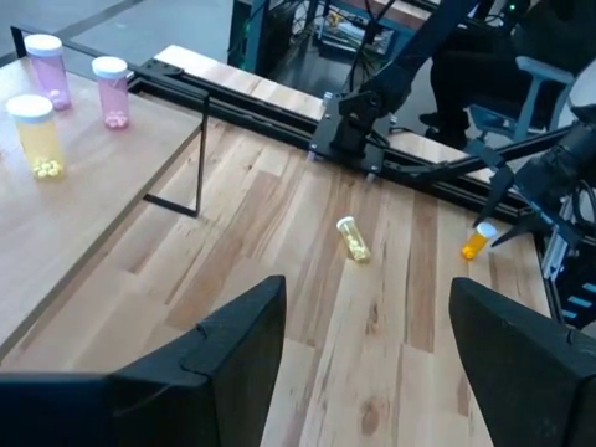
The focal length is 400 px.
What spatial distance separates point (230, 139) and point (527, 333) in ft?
2.097

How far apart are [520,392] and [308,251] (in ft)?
1.547

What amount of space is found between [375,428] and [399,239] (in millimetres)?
276

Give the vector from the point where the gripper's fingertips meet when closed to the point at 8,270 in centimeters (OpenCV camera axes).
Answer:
(-21.2, 1.1, 17.6)

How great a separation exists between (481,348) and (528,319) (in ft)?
0.046

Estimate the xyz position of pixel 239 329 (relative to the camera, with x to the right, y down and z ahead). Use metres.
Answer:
(-0.011, 0.019, 0.074)

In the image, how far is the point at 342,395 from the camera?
1.372ft

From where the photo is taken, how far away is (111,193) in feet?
1.137

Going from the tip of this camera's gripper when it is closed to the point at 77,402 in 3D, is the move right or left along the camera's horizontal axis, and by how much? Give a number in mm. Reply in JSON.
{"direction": "left", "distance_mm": 40}

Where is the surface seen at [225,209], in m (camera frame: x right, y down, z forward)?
(-0.097, -0.019, 0.563)

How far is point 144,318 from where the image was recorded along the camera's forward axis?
0.435 meters

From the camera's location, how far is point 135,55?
2.430 m

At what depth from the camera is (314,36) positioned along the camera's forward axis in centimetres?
271.1

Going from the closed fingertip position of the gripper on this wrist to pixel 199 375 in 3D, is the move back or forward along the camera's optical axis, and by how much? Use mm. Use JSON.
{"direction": "back", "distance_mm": 48}

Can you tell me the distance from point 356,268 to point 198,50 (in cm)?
248.6

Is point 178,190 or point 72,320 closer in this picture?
point 72,320

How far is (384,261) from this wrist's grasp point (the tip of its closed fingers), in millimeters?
460

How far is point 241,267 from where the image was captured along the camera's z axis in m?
0.501

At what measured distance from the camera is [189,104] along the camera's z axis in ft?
2.298

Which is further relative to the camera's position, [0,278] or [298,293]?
[298,293]

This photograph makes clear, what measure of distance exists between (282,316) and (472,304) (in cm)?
4.5

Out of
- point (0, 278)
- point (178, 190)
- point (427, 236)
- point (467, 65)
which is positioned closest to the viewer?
point (0, 278)

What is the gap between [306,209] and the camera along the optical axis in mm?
595

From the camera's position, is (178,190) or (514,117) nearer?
(178,190)

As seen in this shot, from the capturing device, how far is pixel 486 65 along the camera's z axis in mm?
1687

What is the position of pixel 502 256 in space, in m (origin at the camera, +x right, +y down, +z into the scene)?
(0.328, 0.053, 0.614)

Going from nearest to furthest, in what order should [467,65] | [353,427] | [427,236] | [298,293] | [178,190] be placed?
[353,427] < [298,293] < [178,190] < [427,236] < [467,65]
